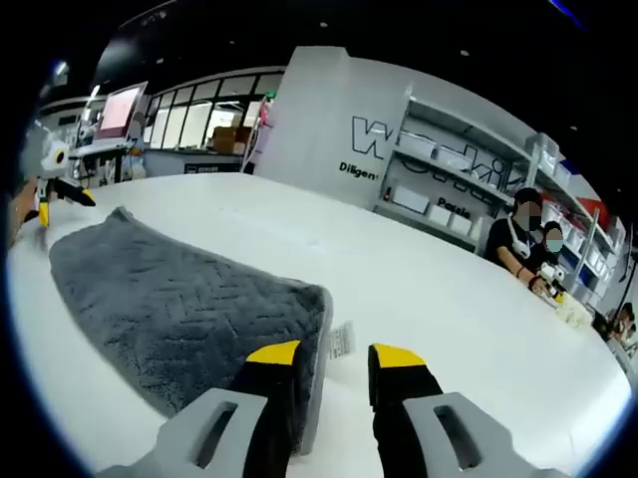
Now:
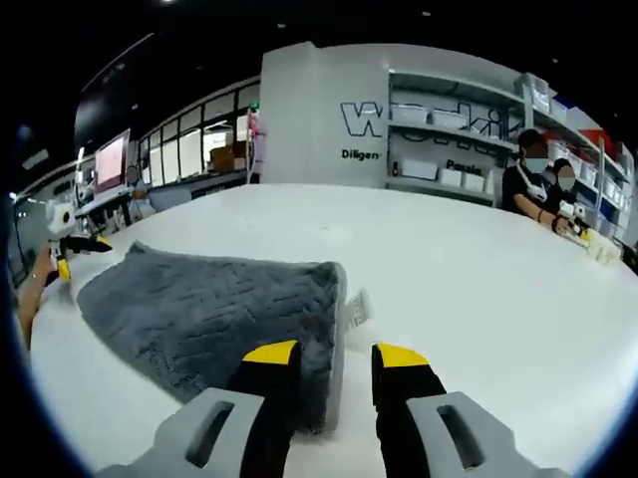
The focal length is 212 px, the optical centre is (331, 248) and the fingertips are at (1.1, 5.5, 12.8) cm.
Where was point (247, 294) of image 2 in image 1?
[230, 302]
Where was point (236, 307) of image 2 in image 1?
[217, 314]
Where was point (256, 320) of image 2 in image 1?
[237, 334]
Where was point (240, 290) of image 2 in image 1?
[223, 295]
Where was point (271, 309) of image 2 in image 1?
[253, 325]
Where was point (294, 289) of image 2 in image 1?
[279, 307]
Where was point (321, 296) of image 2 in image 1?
[305, 320]
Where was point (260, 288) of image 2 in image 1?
[244, 298]
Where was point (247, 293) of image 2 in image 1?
[230, 300]
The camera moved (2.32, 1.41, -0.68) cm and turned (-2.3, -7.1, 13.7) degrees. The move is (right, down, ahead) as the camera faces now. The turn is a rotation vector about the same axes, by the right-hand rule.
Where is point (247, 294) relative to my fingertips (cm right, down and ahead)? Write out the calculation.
Same point in image 1: (230, 302)
Lens distortion: small
Without the rotation = (230, 302) rotated by (2.3, 7.1, -13.7) degrees = (275, 309)
Shift in x = 275 - 247 = 28 px
Pixels from centre = 275 - 331 = -56 px
Depth = (focal length * move right - pixels from centre * move ahead) / shift = (212 * 2.32 - (-56) * (-0.68)) / 28 = (491.84 - 38.08) / 28 = 453.76 / 28 = 16.2 cm
Right of the camera ~ -6.9 cm
Down from the camera ~ 3.8 cm
From the fingertips = (right, down, depth) - fingertips = (-6.9, 3.8, 16.2) - (1.1, 5.5, 12.8) = (-8.0, -1.7, 3.4) cm
Between the fingers? no
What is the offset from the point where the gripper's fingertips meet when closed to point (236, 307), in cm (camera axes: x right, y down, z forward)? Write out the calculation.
Same point in image 1: (217, 314)
Lens distortion: large, but it has little effect on this depth
Without the rotation = (217, 314) rotated by (2.3, 7.1, -13.7) degrees = (266, 322)
Shift in x = 266 - 236 = 30 px
Pixels from centre = 266 - 331 = -65 px
Depth = (focal length * move right - pixels from centre * move ahead) / shift = (212 * 2.32 - (-65) * (-0.68)) / 30 = (491.84 - 44.2) / 30 = 447.64 / 30 = 14.9 cm
Right of the camera ~ -7.4 cm
Down from the camera ~ 4.6 cm
From the fingertips = (right, down, depth) - fingertips = (-7.4, 4.6, 14.9) - (1.1, 5.5, 12.8) = (-8.5, -0.9, 2.1) cm
Between the fingers? no
